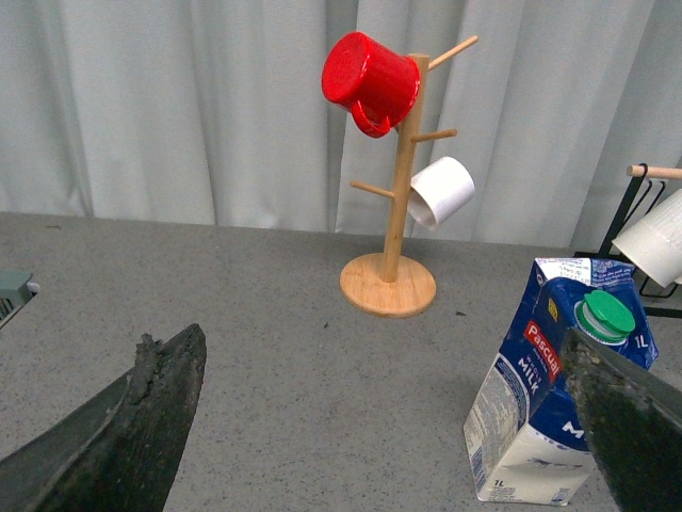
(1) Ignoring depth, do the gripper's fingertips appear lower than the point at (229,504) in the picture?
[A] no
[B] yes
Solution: [A] no
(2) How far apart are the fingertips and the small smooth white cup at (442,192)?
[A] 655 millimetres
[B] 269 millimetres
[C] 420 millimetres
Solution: [C] 420 millimetres
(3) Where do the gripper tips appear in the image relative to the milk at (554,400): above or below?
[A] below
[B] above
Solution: [B] above
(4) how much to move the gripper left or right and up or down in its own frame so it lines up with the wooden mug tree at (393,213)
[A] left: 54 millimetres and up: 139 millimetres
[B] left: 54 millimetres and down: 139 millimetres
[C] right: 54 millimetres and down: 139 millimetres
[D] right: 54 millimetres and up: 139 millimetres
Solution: [C] right: 54 millimetres and down: 139 millimetres
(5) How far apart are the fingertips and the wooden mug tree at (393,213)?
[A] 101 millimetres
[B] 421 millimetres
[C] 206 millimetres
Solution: [B] 421 millimetres
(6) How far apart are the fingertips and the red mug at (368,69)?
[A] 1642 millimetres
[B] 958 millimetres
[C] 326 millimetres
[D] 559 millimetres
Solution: [C] 326 millimetres
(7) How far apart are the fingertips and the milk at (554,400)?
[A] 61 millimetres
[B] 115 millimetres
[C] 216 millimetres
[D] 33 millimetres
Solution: [C] 216 millimetres
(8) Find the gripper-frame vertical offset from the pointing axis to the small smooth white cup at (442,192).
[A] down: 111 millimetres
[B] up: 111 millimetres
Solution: [A] down: 111 millimetres
